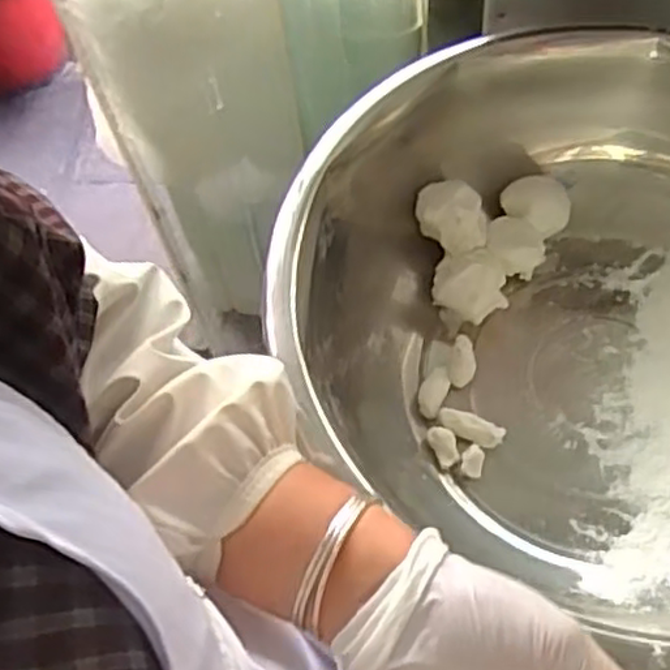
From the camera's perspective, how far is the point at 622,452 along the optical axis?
0.603 metres

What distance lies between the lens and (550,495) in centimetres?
59.6

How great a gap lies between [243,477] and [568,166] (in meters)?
0.448

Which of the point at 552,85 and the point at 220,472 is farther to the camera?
the point at 552,85

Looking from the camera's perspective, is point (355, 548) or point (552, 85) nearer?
point (355, 548)

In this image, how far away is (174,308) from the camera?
388 mm

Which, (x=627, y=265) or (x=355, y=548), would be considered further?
(x=627, y=265)

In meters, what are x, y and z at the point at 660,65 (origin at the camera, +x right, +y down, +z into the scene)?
(0.266, -0.220, 0.633)

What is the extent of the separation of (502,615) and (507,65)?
1.601ft

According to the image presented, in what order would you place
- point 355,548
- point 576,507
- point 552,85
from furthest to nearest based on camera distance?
point 552,85
point 576,507
point 355,548

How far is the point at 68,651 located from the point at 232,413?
5.68 inches

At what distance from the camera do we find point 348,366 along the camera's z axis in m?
0.607

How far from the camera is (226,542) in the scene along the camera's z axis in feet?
1.089

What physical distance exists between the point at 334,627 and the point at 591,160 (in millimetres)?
471

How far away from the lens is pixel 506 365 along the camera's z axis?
64.9 cm

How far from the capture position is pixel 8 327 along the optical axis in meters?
0.253

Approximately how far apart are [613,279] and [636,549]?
238 millimetres

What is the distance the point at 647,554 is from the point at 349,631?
0.330 metres

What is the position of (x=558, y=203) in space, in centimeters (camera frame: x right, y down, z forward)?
(19.0, -11.1, 66.9)

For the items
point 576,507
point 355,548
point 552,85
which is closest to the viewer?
point 355,548

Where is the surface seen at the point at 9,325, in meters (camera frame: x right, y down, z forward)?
(-0.091, -0.003, 0.253)

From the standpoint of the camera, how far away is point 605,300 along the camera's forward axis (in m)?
0.671

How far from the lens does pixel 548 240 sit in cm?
69.6
